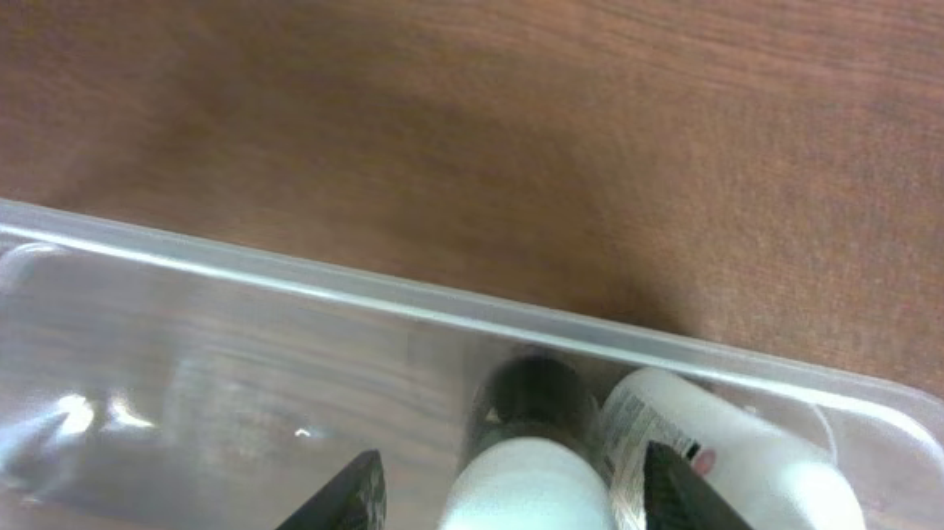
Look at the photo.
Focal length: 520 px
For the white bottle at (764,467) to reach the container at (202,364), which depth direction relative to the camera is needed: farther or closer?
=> farther
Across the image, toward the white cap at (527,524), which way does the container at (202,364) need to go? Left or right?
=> right
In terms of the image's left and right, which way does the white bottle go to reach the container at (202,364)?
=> left
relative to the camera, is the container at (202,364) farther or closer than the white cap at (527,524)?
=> farther
